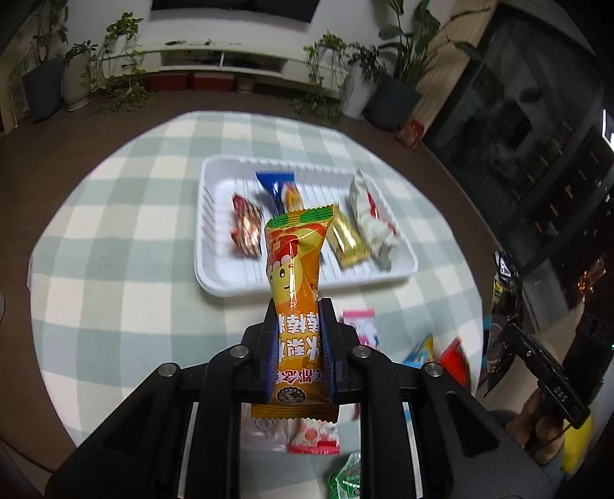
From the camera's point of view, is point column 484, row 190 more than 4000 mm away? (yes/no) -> No
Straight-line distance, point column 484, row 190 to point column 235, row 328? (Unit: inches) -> 115.8
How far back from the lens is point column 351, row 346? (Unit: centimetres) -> 8.2
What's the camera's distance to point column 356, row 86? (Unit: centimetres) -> 175.3
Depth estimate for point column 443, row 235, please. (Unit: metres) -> 0.414
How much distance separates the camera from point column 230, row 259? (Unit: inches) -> 9.9
